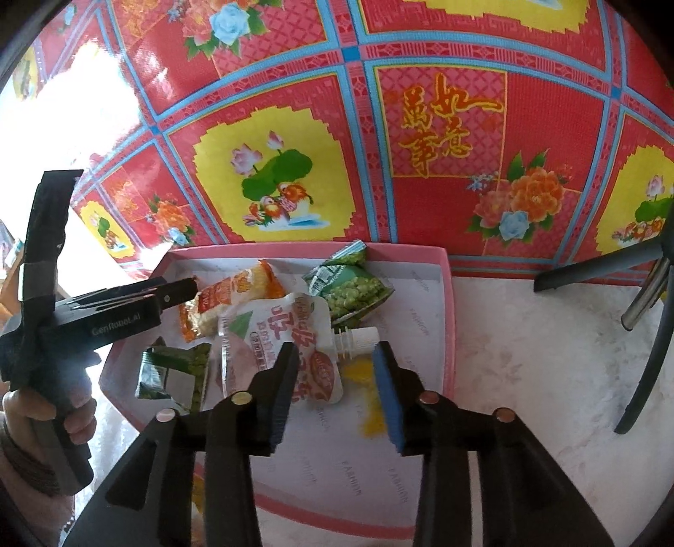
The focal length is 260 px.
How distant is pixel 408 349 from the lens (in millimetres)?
154

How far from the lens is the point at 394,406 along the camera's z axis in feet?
0.246

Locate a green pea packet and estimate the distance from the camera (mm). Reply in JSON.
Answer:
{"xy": [356, 290], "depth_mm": 153}

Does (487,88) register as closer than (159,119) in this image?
Yes

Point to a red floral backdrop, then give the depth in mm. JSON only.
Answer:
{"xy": [442, 168], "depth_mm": 125}

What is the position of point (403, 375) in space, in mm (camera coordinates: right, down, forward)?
(24, 35, 89)

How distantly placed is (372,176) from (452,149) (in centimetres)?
4.9

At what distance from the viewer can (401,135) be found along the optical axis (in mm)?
116

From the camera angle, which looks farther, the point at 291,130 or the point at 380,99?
the point at 291,130

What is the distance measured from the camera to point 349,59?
88 mm

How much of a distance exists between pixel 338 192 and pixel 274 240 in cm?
7.3

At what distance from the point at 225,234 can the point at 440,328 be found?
18.8 centimetres

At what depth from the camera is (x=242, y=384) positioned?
0.136m

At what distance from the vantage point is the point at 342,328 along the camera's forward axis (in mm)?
151

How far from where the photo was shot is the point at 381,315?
17.4 centimetres

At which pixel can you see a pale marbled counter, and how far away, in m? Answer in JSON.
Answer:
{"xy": [548, 349], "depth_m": 0.129}

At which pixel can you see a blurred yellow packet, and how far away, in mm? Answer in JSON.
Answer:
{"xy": [363, 381], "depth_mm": 141}

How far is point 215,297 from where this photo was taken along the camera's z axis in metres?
0.190

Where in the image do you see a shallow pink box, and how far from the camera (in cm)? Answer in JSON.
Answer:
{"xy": [447, 303], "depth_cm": 14.1}

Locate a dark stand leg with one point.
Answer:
(661, 335)

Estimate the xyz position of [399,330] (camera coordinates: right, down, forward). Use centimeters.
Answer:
(4.0, 3.2, 16.4)

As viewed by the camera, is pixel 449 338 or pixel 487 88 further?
pixel 449 338

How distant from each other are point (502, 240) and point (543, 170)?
0.196 ft
